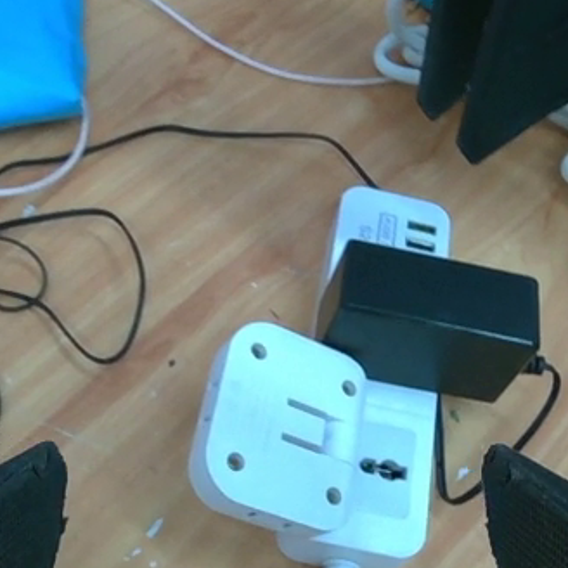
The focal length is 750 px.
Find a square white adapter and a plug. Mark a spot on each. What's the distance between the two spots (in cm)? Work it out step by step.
Square white adapter: pixel (283, 425), depth ≈ 24.4 cm
Plug: pixel (428, 319), depth ≈ 24.7 cm
Offset across the image ≈ 5.9 cm
Depth offset = 24.7 - 24.4 = 0.3 cm
Straight-line distance = √(offset across the image² + depth offset²) = √(5.9² + 0.3²) = 5.9 cm
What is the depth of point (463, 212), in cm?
36.9
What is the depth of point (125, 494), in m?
0.28
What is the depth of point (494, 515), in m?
0.14
